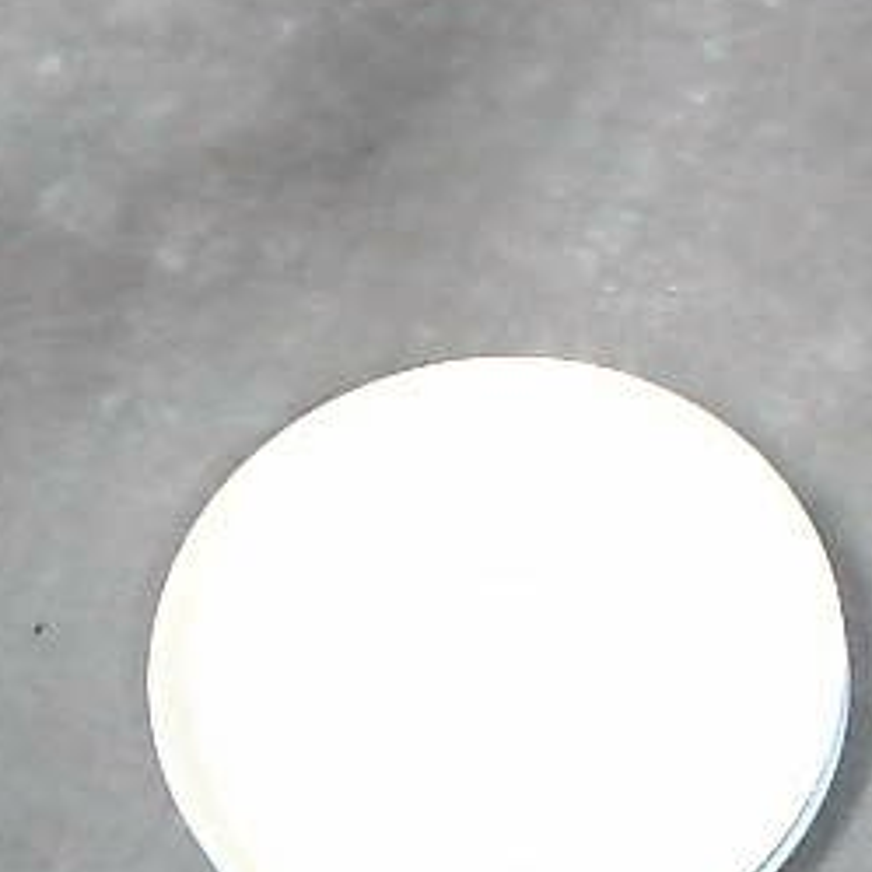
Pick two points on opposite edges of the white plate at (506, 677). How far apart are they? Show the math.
True size ~ 21.0 cm
Edge pixels: (152, 675), (845, 675)
Size in pixels = 845 - 152 = 693 px
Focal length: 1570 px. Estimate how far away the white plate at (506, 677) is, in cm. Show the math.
Depth = focal length * true size / size in pixels = 1570 * 21.0 / 693 = 47.6 cm
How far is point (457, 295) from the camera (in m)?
0.573
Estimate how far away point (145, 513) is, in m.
0.537
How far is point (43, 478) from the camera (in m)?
0.550
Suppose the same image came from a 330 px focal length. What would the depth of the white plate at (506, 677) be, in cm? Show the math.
Depth = focal length * true size / size in pixels = 330 * 21.0 / 693 = 10.0 cm
